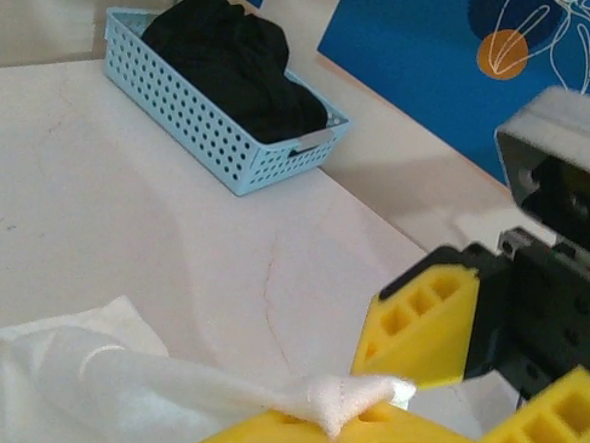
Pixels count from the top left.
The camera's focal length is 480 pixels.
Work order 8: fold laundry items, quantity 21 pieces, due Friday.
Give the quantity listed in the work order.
21 pieces

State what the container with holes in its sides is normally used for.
It is normally used for storing and organising small items.

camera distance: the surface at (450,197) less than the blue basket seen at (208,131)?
no

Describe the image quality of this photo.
Slightly soft and grainy

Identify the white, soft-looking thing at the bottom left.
It is a piece of white cloth.

